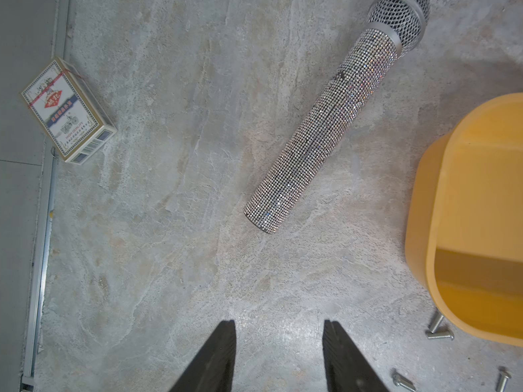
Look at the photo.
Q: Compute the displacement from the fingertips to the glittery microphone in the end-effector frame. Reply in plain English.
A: 9.2 centimeters right, 13.1 centimeters up and 15.4 centimeters forward in the hand's frame.
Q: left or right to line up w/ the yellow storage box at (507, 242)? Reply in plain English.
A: That's right.
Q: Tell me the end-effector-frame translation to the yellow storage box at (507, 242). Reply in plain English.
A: The TCP reaches the yellow storage box at (507, 242) after a tool-frame translation of 21.4 centimeters right, 4.0 centimeters down and 10.9 centimeters forward.
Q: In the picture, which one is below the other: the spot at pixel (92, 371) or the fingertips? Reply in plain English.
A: The spot at pixel (92, 371) appears below the fingertips in the picture.
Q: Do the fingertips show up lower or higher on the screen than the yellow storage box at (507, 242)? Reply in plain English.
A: The fingertips are lower in the picture.
